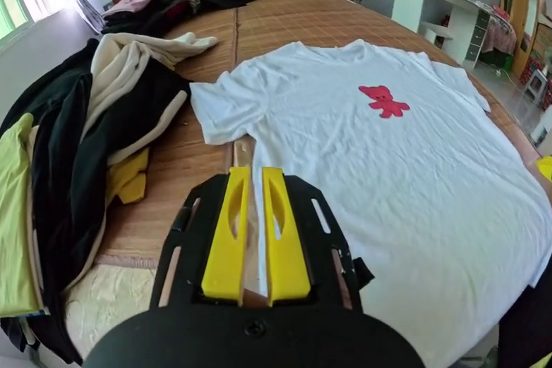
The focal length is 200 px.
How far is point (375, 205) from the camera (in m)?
0.250
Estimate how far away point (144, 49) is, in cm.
43.8
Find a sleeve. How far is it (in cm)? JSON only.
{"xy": [227, 109], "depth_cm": 41.4}
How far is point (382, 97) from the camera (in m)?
0.387
